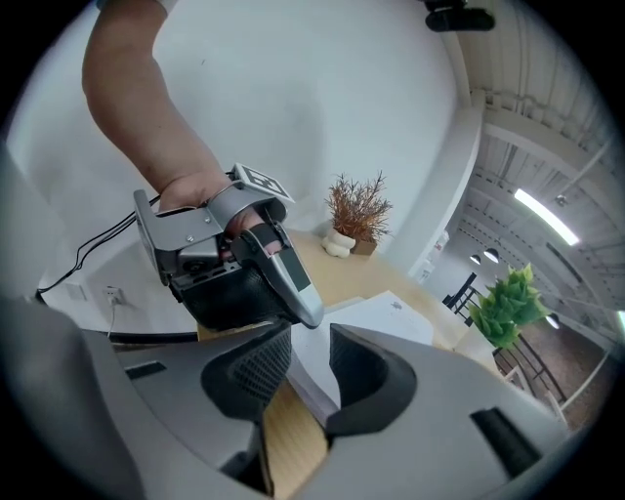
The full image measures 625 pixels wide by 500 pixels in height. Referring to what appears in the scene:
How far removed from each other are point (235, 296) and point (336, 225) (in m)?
0.413

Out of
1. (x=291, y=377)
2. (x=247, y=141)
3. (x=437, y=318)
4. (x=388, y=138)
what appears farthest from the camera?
(x=388, y=138)

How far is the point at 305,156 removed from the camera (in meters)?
0.451

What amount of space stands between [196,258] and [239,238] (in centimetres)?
3.9

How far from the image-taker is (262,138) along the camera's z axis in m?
0.351

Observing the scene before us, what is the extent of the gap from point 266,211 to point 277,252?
0.157ft

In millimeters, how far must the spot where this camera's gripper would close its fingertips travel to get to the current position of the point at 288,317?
29

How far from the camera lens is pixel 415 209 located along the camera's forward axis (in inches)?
45.42

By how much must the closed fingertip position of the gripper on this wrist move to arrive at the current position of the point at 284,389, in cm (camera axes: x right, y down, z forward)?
(-1.8, 8.3, 0.8)

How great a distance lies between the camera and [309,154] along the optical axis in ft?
1.488

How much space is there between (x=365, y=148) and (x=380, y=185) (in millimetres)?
313

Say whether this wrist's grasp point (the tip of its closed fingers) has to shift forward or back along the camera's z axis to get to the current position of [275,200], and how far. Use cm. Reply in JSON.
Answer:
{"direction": "forward", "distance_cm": 3.0}

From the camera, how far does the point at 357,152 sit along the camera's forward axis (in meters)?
0.547

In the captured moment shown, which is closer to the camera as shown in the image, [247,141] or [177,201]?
[177,201]

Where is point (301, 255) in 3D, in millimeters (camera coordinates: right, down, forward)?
(-23, 9, 404)

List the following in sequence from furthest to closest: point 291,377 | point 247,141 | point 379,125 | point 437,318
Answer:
1. point 379,125
2. point 437,318
3. point 247,141
4. point 291,377

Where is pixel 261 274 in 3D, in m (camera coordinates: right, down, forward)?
(-0.043, 0.021, 0.128)

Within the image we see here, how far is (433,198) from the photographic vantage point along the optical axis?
1063mm

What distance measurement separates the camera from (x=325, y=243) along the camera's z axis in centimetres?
51.7

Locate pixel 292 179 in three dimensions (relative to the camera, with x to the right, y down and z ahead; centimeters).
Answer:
(-5.9, -25.0, 47.6)

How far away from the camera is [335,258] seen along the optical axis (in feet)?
1.636

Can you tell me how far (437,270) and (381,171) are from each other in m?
5.220

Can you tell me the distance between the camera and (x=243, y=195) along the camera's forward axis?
0.108m

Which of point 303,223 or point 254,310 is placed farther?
point 303,223

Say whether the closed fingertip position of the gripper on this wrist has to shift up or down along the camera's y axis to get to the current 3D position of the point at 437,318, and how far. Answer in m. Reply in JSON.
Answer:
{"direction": "down", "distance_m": 0.196}

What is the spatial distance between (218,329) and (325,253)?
0.415 metres

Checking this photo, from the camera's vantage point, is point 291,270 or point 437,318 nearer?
point 291,270
